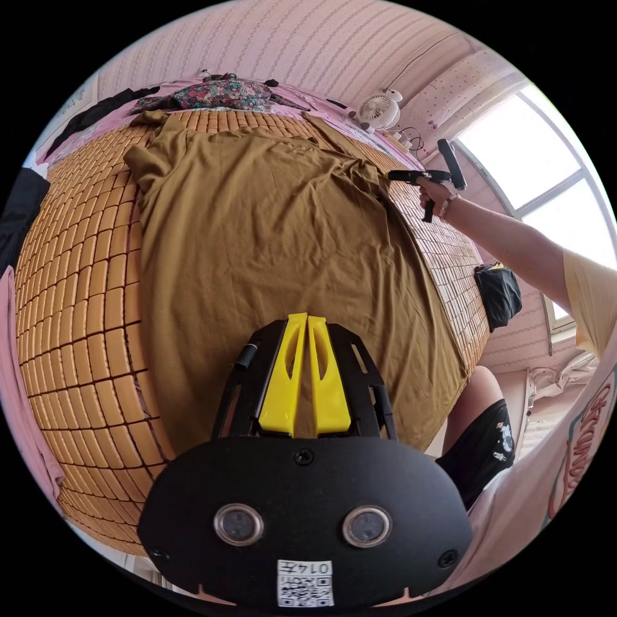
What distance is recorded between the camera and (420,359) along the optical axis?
277 millimetres

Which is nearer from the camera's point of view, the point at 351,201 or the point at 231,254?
the point at 231,254

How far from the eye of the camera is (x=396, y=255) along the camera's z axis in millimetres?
330

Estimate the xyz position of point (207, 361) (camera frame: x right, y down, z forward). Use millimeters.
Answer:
(-98, 44, 152)

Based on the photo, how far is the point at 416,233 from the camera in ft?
1.39

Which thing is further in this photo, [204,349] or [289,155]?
[289,155]

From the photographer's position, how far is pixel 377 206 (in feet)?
1.14

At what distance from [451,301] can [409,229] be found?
8.82 inches

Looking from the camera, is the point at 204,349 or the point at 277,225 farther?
the point at 277,225

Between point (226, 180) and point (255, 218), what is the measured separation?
3.74 inches

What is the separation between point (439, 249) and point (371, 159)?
41.7cm

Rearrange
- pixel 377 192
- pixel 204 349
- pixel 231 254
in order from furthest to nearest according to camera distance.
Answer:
1. pixel 377 192
2. pixel 231 254
3. pixel 204 349

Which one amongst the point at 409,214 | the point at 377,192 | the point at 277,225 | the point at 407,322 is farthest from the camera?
the point at 409,214

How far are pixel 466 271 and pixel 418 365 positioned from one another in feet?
1.99

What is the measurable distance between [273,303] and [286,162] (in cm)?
30.8

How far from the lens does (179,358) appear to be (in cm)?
14.1

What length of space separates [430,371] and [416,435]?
119 millimetres

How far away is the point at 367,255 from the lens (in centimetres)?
29.2

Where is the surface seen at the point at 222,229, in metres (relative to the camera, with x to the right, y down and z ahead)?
(-0.110, -0.107, 0.194)

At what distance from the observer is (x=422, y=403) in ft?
0.83

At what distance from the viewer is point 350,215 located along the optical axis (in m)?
0.31

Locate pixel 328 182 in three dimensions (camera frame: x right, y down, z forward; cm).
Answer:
(3.5, -27.4, 31.5)

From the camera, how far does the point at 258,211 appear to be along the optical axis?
0.733ft
